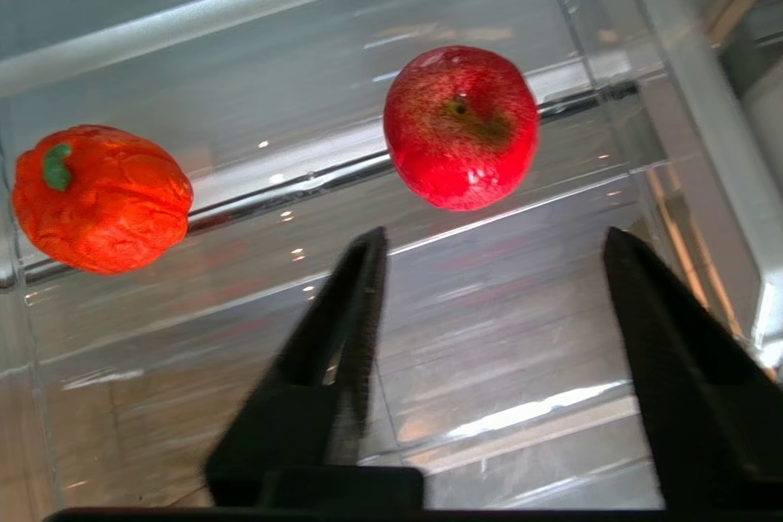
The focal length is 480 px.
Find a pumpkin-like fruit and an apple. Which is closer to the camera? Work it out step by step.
Pumpkin-like fruit: at (100, 198), depth ≈ 24.1 cm
Apple: at (460, 128), depth ≈ 21.7 cm
Comparison: 21.7 < 24.1
Closer to the camera: apple
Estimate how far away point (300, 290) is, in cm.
33.5
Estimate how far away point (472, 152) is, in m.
0.22
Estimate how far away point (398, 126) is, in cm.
22.3
